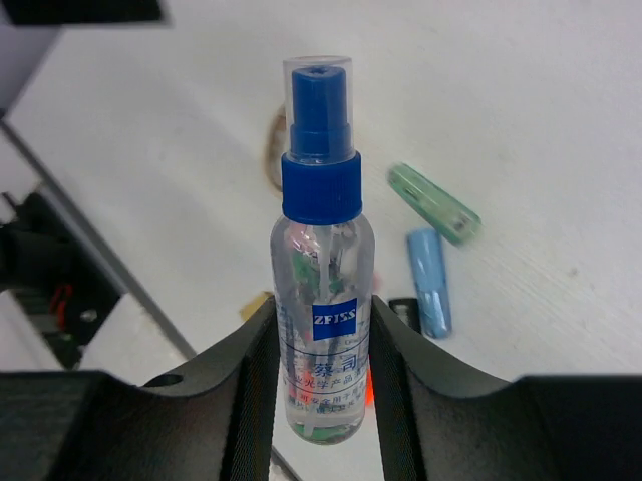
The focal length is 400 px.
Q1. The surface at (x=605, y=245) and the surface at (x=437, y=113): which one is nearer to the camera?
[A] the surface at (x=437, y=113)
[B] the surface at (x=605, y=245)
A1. [B]

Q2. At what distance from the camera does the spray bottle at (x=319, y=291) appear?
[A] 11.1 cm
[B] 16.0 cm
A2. [A]

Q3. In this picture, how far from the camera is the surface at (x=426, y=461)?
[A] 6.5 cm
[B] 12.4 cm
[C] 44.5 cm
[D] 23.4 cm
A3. [A]

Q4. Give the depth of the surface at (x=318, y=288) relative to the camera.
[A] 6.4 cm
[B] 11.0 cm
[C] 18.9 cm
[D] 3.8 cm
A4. [B]

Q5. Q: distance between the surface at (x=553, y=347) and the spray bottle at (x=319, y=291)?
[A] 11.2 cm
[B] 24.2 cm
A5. [B]

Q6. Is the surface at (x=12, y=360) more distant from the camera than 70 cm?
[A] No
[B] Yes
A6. [A]

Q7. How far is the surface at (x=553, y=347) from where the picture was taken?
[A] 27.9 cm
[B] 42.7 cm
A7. [A]

